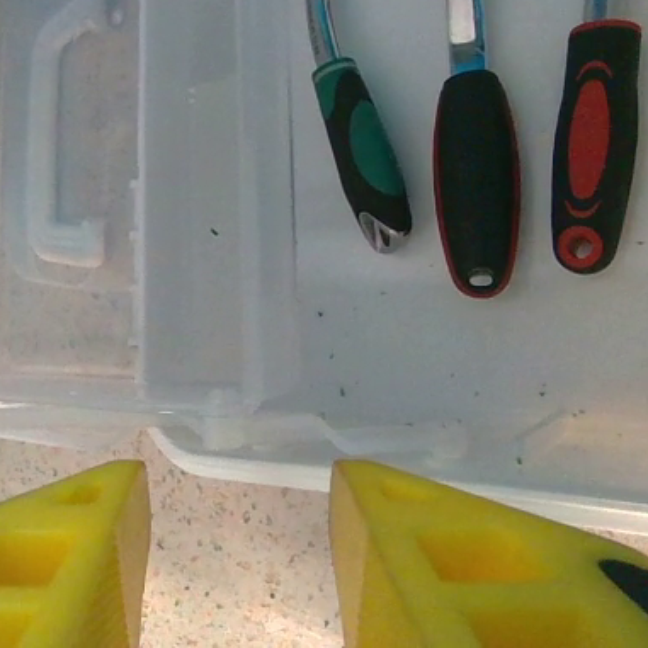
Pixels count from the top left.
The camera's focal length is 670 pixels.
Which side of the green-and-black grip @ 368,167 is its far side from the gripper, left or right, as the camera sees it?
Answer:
right
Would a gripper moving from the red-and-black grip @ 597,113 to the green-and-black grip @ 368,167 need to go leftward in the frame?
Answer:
yes
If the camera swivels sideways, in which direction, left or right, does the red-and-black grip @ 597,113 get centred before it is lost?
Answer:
right
